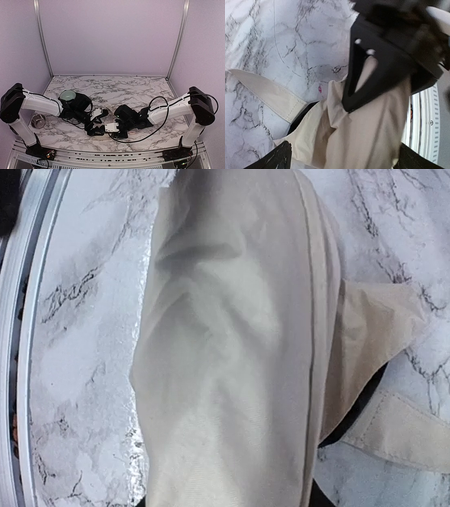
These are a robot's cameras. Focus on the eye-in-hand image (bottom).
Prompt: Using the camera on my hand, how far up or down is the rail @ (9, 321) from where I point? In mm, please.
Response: up by 26 mm

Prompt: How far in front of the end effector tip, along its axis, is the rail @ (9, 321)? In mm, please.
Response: 52 mm

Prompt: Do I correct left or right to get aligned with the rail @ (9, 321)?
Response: left

